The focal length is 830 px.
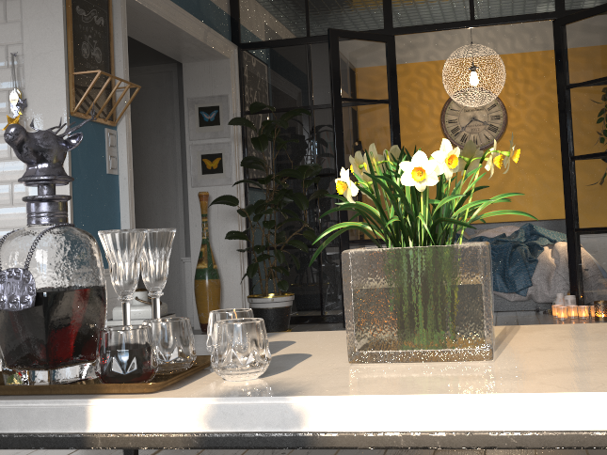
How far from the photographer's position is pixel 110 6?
4.81 metres

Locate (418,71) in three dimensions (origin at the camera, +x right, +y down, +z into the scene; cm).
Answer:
(130, -176, 932)

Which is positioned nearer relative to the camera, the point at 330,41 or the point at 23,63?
the point at 23,63

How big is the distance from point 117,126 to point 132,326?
3818 millimetres

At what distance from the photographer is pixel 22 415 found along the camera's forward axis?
3.70 ft

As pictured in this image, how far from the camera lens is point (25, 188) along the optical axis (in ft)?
14.3

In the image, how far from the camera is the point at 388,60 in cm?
667

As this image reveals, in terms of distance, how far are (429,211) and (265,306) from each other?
16.0ft

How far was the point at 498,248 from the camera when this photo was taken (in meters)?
7.12

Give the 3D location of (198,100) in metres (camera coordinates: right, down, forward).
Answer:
(-0.88, -1.06, 6.95)

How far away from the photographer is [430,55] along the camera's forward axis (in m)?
9.29

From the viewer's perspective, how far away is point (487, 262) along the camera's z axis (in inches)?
47.7

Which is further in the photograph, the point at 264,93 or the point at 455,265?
the point at 264,93

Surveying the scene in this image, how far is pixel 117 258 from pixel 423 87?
825 centimetres

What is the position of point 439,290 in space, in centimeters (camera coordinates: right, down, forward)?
(20, 9, 123)

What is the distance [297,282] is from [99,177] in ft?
8.62

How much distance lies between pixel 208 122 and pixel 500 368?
5.95m

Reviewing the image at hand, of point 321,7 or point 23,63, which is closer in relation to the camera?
point 23,63

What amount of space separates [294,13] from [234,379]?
6077mm

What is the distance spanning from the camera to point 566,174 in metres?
6.38

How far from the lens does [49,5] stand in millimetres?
4324

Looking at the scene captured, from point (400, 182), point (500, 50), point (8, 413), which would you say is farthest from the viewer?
point (500, 50)

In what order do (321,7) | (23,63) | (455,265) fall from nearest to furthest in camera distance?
1. (455,265)
2. (23,63)
3. (321,7)
